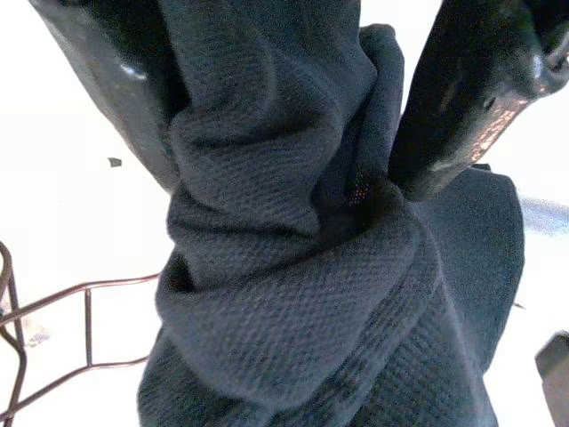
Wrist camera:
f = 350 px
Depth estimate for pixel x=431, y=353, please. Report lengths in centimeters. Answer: 6.4 cm.
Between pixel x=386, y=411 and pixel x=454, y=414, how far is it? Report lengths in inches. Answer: 0.6 in.
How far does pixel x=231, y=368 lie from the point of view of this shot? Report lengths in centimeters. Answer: 5.7 cm.
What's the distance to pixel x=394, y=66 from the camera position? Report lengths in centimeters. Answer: 11.0 cm.
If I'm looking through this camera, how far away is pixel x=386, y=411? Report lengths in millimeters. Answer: 62 mm.
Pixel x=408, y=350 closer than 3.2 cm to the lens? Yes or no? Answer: No.
